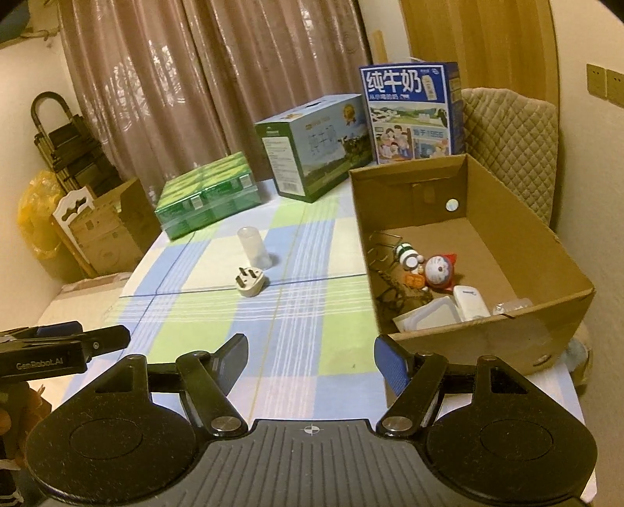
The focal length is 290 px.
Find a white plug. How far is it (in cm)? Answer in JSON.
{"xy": [250, 280], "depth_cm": 48.8}
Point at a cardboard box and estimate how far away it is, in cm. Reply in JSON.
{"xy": [312, 143], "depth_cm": 61.6}
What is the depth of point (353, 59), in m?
1.238
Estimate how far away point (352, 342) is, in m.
0.369
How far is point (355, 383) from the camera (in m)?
0.322
